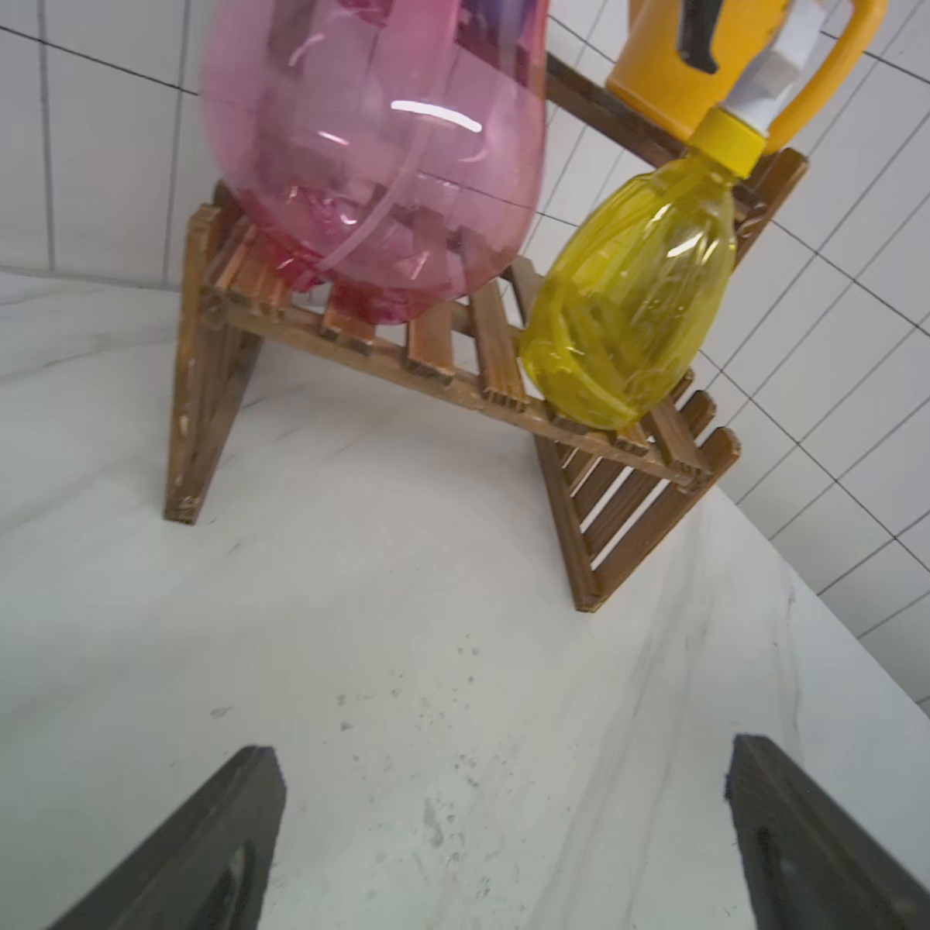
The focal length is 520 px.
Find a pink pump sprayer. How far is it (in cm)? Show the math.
Location: (429, 188)
Edge pixels: (216, 161), (541, 161)
Apparent size = 541 - 216 = 325 px
Physical size: about 12.6 cm
Distance from the camera = focal length * physical size / apparent size = 520 * 12.6 / 325 = 20.2 cm
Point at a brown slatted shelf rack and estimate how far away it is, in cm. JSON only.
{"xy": [238, 311], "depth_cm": 21.1}
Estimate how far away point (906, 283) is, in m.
0.548
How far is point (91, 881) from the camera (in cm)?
18.8
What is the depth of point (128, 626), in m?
0.247
